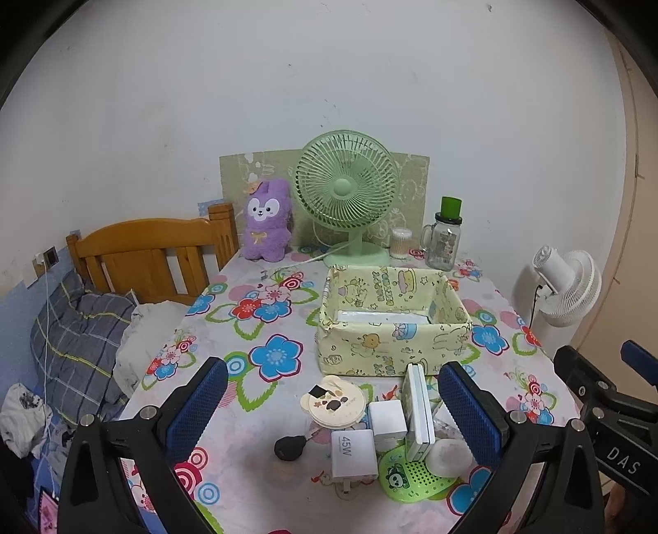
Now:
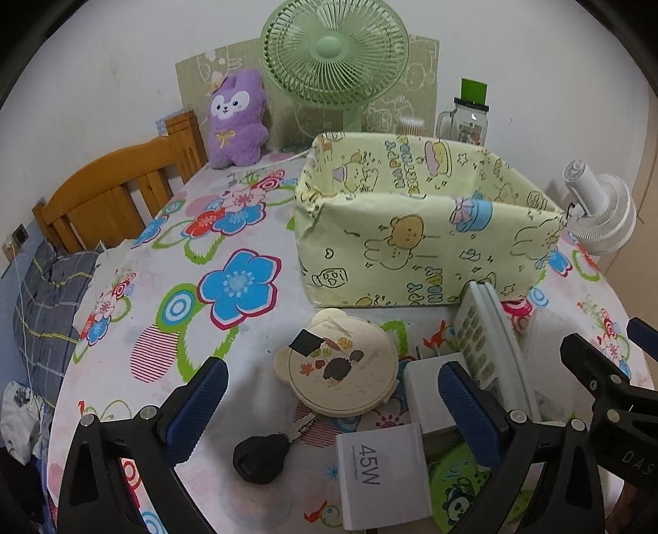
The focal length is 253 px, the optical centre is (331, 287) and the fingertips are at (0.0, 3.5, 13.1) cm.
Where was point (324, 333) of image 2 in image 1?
[328, 387]
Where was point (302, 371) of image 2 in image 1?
[315, 405]
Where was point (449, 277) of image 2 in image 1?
[397, 362]
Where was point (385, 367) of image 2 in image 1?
[358, 406]
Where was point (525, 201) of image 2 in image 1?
[454, 313]
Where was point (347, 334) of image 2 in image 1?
[340, 389]
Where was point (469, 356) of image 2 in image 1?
[405, 404]
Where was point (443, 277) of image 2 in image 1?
[393, 361]
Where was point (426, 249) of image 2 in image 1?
[381, 348]
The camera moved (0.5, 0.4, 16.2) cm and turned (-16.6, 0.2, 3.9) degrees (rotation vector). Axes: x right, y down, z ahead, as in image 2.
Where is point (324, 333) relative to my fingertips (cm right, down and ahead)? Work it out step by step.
In image 1: (328, 387)
Lens distortion: too large to triangulate
Depth ≈ 17.6 cm
Right of the camera = (x - centre x) × depth / focal length = (324 - 331) × 17.6 / 253 = -0.5 cm
Down from the camera = (y - centre y) × depth / focal length = (333 - 287) × 17.6 / 253 = 3.2 cm
Offset = (right, down, depth) - fingertips = (-0.5, 3.2, 17.6) - (0.0, 3.5, 13.1) = (-0.5, -0.3, 4.5) cm
Between the fingers? no
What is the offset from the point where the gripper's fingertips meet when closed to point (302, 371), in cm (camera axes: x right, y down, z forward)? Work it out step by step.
In image 1: (315, 405)
Lens distortion: too large to triangulate
Depth ≈ 15.8 cm
Right of the camera ≈ -1.9 cm
Down from the camera ≈ 5.5 cm
Offset = (right, down, depth) - fingertips = (-1.9, 5.5, 15.8) - (0.0, 3.5, 13.1) = (-1.9, 2.0, 2.7) cm
Between the fingers? no
